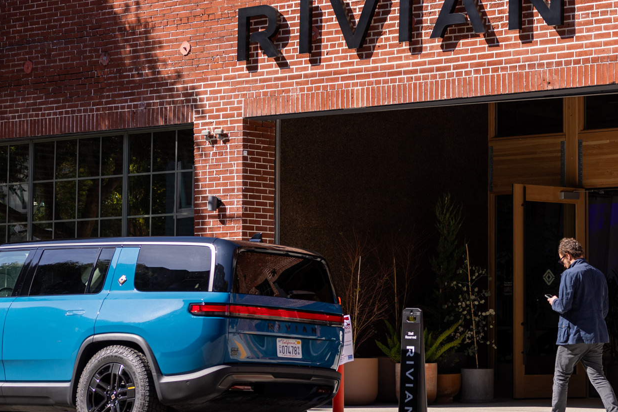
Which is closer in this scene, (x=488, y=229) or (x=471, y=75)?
(x=471, y=75)

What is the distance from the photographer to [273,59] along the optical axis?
14568 millimetres

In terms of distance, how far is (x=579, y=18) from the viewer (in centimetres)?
1261

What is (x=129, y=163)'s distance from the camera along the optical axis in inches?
628

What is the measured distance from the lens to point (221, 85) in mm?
14946

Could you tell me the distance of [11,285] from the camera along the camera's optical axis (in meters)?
10.8

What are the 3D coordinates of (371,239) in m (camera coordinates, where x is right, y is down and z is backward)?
(0.89, 0.48, -16.69)

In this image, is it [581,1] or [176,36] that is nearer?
[581,1]

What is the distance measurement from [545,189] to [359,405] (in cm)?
410

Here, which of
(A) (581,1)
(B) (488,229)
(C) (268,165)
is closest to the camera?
(A) (581,1)

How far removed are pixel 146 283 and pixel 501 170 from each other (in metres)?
9.49

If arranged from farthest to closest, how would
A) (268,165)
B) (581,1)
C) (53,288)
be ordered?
(268,165), (581,1), (53,288)

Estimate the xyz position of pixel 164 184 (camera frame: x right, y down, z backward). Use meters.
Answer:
(-1.91, -0.28, -15.64)

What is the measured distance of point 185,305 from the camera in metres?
9.50

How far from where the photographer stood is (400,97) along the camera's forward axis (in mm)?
13653

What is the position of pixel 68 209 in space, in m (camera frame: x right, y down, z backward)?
(-3.30, 0.05, -16.28)

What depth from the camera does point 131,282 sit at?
394 inches

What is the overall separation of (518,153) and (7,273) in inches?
372

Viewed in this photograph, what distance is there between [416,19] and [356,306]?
4.10 meters

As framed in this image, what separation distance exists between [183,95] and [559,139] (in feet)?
19.4

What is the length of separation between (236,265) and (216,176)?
538 centimetres

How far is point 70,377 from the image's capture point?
33.2 ft
